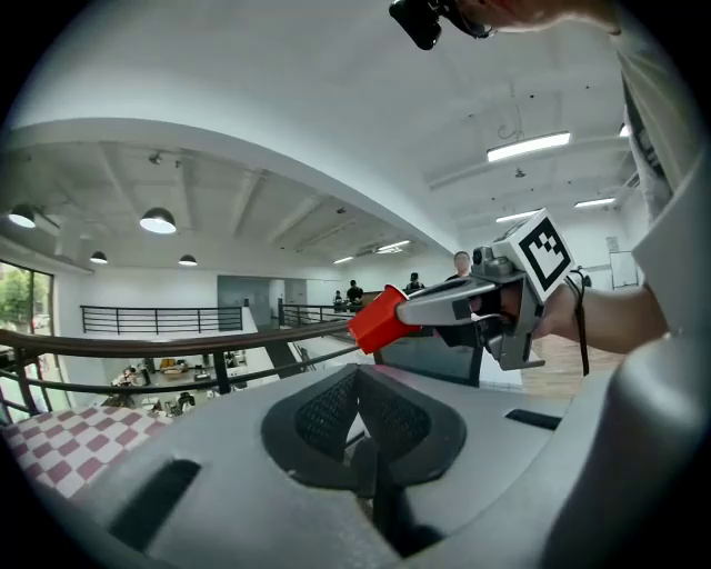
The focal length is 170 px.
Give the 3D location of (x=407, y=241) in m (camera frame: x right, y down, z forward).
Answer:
(1.820, -1.503, 5.953)

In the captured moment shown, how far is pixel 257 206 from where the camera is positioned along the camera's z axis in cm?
408.3

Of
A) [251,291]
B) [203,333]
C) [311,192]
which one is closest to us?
[311,192]

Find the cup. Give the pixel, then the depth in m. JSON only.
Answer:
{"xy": [378, 321], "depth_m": 0.198}

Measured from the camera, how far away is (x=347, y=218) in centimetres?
511.9

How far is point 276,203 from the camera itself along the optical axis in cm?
412.2

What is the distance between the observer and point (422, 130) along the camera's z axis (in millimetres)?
2106

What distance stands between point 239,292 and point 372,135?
23.014ft

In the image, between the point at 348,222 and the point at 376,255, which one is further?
the point at 376,255

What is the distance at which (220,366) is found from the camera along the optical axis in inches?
28.47

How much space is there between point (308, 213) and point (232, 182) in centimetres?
221.9

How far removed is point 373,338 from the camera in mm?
201

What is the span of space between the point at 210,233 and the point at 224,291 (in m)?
2.293

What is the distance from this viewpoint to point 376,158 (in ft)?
6.010

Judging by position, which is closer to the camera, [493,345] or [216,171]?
[493,345]

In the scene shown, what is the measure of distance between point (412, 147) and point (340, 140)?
1867 millimetres

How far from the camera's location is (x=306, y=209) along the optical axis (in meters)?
4.525

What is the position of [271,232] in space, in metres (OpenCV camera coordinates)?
(-3.210, -1.883, 5.844)
